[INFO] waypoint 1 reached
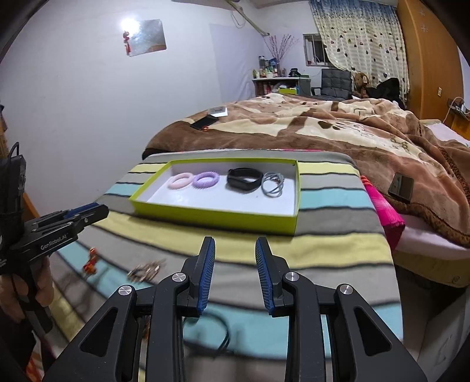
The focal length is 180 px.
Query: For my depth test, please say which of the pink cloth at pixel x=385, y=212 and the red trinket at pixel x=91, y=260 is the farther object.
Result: The pink cloth.
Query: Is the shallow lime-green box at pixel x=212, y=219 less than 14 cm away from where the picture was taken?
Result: No.
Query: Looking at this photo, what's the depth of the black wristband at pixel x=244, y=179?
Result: About 30.5 cm.
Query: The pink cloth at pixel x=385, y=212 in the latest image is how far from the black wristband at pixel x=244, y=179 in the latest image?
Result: About 33.2 cm.
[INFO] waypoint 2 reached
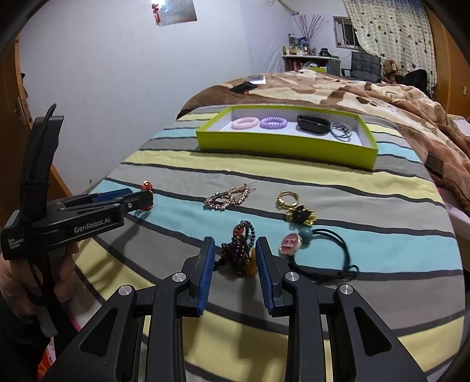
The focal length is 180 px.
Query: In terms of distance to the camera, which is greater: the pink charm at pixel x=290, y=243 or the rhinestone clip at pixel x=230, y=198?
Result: The rhinestone clip.
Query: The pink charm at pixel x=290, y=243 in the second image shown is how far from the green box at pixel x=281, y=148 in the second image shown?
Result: About 14.6 cm.
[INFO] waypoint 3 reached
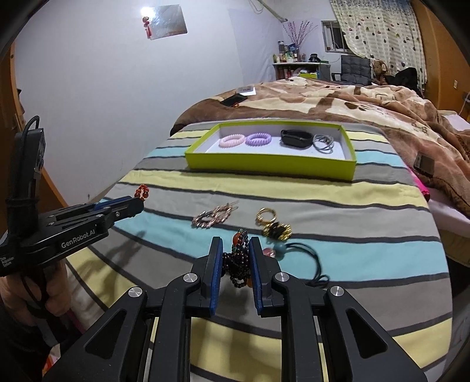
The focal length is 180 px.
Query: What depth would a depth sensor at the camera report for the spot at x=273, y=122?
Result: About 35.6 cm.
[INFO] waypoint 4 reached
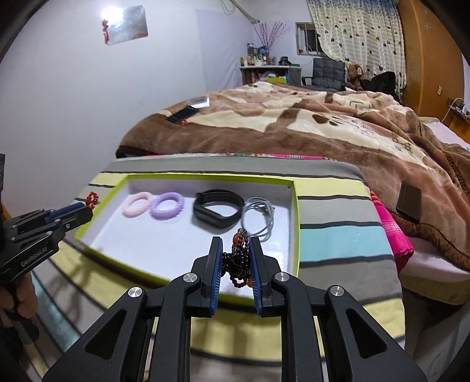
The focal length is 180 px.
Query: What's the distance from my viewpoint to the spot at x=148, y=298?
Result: About 6.3 cm.
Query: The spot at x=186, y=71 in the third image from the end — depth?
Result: About 131.3 cm.
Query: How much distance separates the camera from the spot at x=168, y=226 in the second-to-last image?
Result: About 22.1 cm.
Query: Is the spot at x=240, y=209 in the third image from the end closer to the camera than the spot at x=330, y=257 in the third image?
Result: No.
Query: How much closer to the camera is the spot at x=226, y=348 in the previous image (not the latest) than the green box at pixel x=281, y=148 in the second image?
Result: 13.3 cm.
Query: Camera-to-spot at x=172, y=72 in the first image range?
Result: About 137.9 cm.
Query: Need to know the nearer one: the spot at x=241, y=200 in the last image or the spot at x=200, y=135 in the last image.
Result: The spot at x=241, y=200 in the last image.
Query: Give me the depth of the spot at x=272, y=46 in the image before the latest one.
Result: About 189.7 cm.
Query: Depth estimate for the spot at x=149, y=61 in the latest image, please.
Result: About 113.1 cm.
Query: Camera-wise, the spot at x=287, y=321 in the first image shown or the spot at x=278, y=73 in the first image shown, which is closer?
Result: The spot at x=287, y=321 in the first image shown.
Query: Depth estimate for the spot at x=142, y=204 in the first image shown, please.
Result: About 27.5 cm.
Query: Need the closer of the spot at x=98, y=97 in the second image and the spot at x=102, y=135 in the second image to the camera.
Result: The spot at x=98, y=97 in the second image.
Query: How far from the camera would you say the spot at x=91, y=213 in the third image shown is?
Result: About 11.8 cm.
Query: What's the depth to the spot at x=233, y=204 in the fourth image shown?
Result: About 24.0 cm.
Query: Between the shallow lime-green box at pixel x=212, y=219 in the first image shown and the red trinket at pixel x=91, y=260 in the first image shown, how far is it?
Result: About 21.6 cm.
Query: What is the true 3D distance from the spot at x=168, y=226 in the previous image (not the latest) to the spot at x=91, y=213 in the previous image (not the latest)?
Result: About 11.2 cm.
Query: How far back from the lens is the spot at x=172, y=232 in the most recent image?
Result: About 21.4 cm.
